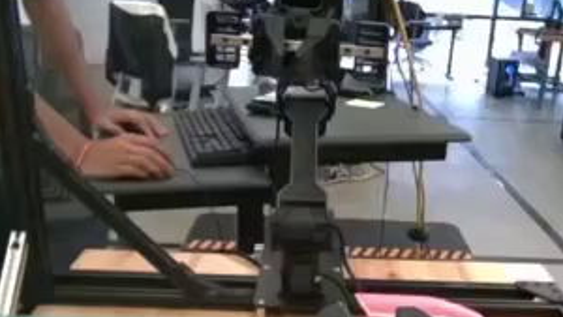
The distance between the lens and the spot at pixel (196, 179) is one hundred nineteen centimetres.
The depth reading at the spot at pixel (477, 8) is five hundred sixty-four centimetres.
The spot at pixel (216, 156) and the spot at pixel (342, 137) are twenty-six centimetres apart.
